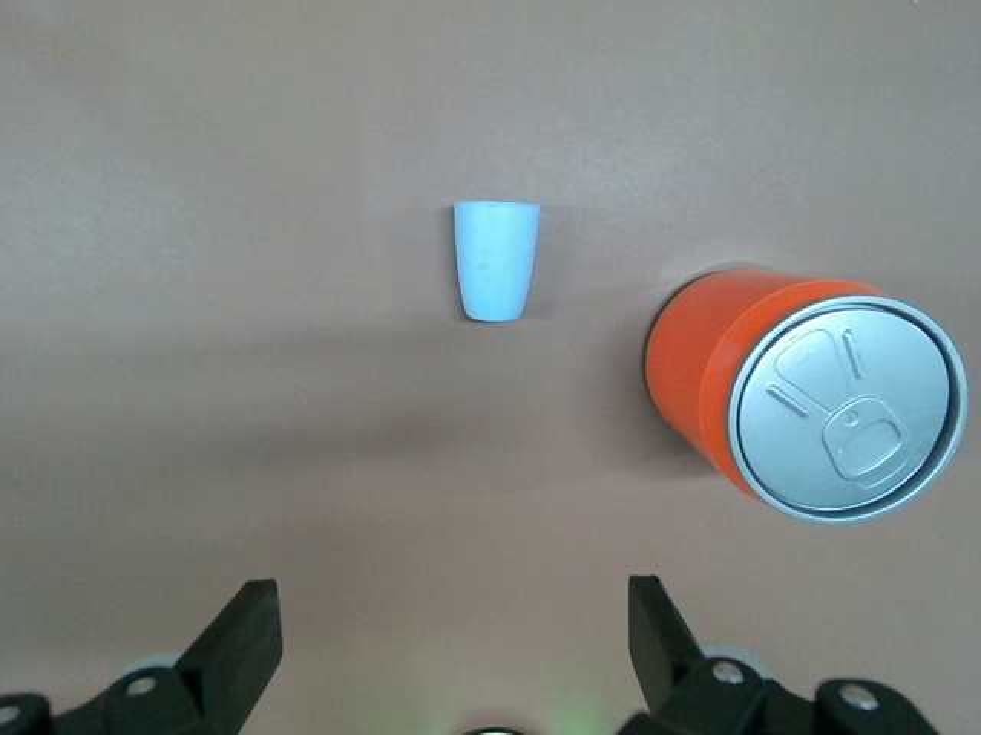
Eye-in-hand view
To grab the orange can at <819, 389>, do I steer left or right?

right

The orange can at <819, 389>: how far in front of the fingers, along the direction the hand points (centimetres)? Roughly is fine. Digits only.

24

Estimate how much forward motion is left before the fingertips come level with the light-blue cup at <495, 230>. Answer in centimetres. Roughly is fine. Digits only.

37

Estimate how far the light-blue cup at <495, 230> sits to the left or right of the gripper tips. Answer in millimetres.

right by 16

